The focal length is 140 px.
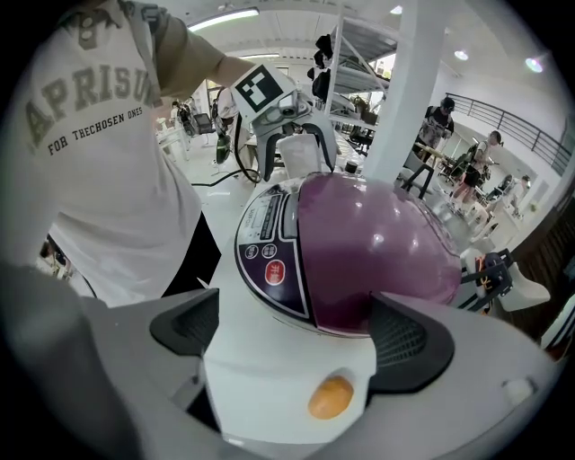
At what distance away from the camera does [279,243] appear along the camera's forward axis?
136 mm

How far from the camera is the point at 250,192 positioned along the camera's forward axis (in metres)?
1.81

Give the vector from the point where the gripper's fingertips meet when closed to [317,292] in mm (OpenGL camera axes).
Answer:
(28, -1, 5)

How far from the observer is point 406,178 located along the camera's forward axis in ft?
3.12

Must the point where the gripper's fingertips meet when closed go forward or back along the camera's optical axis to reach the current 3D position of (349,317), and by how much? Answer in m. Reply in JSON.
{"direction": "back", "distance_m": 0.022}

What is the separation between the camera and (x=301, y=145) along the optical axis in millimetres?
841

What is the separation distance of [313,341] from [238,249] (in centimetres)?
25.7

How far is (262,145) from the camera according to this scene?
217mm

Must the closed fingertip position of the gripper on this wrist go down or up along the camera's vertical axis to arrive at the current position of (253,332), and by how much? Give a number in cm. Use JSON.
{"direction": "down", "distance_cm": 17.5}

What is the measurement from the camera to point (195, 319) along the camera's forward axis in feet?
0.17

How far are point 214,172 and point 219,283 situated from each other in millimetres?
2432

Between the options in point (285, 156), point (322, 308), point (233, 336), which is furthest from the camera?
point (285, 156)

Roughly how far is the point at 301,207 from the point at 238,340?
0.981ft

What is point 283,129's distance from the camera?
202 mm

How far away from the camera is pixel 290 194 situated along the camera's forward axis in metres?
0.19

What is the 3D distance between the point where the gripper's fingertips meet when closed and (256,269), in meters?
0.04

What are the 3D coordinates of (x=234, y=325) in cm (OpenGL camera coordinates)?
(-12.6, -21.8, -24.3)

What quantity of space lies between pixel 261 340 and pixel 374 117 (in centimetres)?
174.5

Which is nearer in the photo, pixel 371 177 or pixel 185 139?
pixel 371 177

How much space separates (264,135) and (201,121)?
378.6 cm

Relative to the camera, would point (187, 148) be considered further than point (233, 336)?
Yes

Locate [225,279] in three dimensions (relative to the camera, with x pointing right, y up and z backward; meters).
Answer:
(-0.169, -0.137, -0.309)

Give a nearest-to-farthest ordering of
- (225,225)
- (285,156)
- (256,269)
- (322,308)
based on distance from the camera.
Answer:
(322,308) → (256,269) → (285,156) → (225,225)

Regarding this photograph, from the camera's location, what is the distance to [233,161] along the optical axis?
2.38 meters

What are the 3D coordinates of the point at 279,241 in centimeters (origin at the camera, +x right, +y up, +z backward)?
(-1.2, -1.6, -13.8)

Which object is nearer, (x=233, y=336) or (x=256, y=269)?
(x=256, y=269)

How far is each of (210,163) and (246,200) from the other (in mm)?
1514
